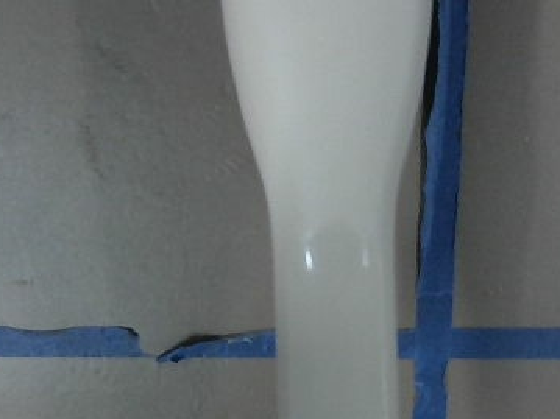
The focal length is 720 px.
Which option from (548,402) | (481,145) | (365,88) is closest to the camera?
(365,88)

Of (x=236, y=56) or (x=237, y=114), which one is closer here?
(x=236, y=56)

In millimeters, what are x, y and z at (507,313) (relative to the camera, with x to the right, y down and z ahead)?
(63, 29, 201)

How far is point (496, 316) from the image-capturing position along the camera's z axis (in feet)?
0.661

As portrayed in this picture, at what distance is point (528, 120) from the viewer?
0.185m

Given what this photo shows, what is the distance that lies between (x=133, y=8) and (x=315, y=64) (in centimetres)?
8.1

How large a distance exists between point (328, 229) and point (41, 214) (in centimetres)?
10.7

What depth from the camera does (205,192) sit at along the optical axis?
195 mm

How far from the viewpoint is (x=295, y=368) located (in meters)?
0.124

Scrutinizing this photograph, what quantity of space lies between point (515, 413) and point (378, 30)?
13.9 centimetres

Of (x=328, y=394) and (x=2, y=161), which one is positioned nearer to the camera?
(x=328, y=394)

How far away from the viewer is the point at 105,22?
182mm

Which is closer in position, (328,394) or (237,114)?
(328,394)

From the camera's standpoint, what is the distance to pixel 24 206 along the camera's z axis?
198 mm

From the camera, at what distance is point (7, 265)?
8.01 inches

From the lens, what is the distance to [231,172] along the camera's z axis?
19.3 cm

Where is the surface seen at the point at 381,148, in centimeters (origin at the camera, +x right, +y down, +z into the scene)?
(1.7, -1.0, 12.2)

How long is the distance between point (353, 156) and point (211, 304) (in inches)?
3.81

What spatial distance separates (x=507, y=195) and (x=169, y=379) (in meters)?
0.109

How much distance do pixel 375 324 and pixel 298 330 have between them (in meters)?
0.013

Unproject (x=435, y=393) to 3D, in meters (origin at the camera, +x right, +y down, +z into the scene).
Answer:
(0.045, 0.054, 0.209)

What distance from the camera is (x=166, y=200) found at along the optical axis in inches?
7.70

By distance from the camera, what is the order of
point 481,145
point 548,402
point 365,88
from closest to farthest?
1. point 365,88
2. point 481,145
3. point 548,402
